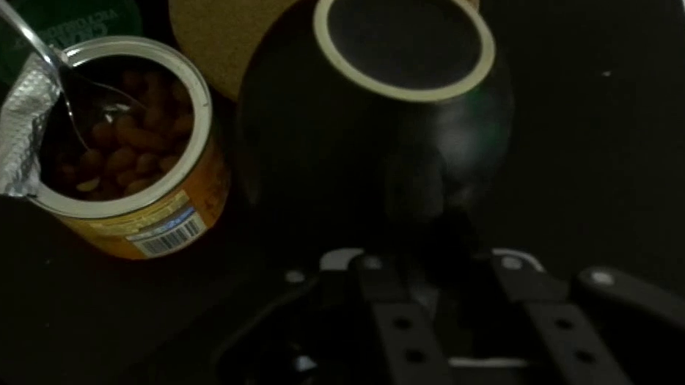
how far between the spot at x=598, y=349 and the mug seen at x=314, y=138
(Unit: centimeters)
8.2 cm.
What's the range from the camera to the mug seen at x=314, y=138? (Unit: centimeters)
14.4 cm.
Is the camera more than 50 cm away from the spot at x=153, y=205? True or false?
False.
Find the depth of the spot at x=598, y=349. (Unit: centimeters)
9.4 cm.
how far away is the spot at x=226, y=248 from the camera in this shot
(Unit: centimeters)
26.4 cm.
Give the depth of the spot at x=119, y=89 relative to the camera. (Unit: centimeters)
24.1 cm.
